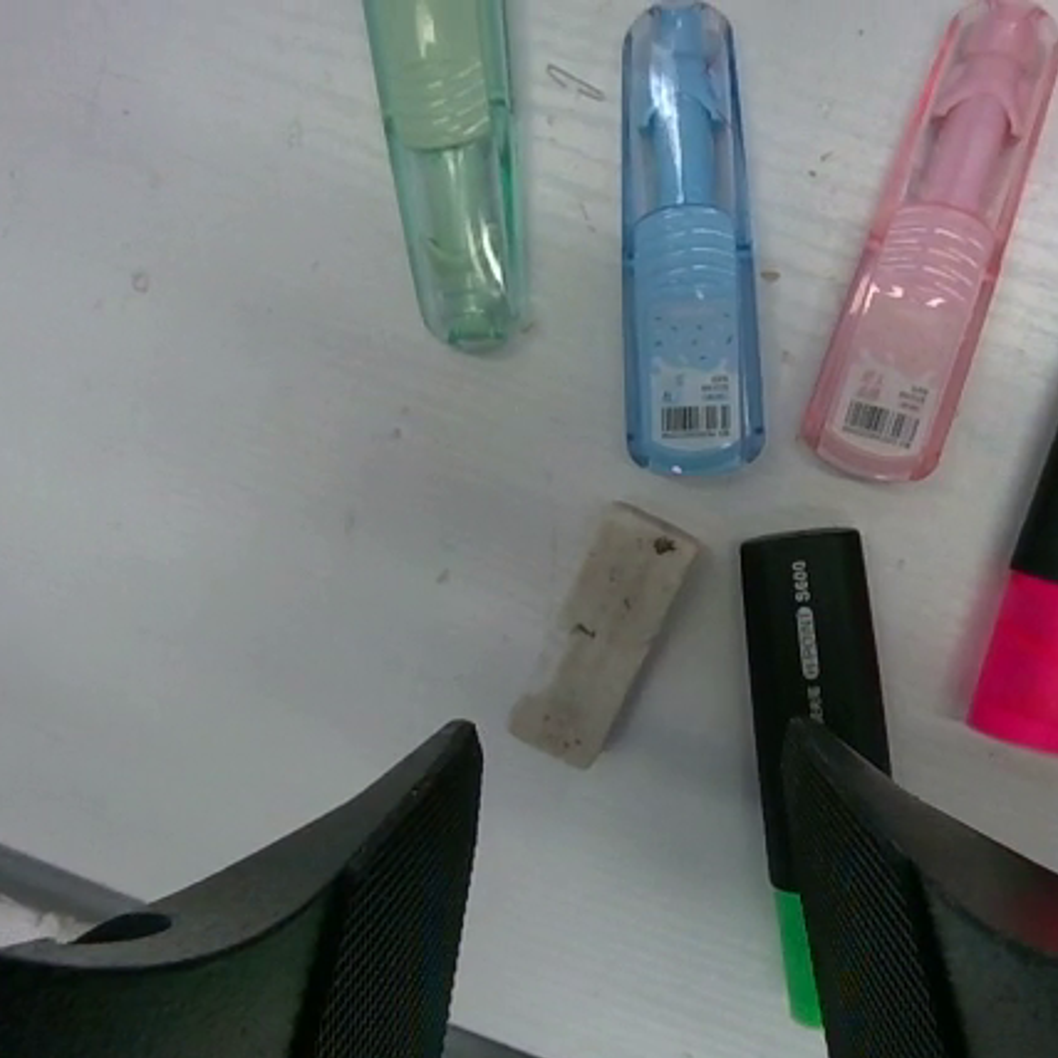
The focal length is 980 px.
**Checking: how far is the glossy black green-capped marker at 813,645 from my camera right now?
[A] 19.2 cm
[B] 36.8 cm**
[A] 19.2 cm

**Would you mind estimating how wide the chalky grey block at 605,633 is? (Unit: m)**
0.020 m

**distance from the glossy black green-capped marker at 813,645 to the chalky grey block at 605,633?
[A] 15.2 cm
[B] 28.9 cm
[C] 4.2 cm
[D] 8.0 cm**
[C] 4.2 cm

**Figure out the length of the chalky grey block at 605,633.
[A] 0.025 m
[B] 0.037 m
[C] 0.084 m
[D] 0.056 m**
[D] 0.056 m

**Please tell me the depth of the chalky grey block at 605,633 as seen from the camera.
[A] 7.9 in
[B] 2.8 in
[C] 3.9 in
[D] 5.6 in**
[A] 7.9 in

